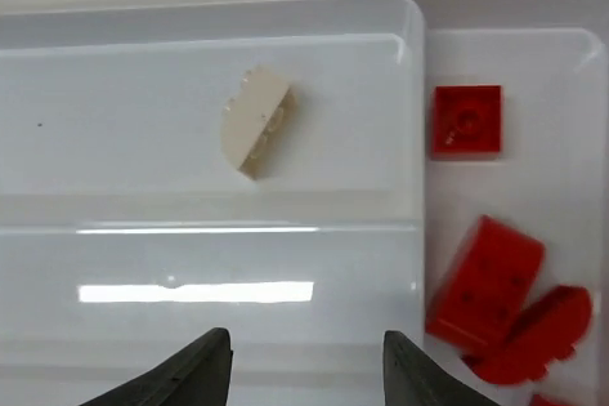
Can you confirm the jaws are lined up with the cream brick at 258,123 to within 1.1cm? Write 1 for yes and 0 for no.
0
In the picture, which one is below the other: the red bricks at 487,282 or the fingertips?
the fingertips
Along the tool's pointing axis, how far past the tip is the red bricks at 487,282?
6.1cm
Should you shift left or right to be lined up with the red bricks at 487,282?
right
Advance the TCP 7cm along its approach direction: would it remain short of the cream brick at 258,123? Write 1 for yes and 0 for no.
1
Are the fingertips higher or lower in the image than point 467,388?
higher
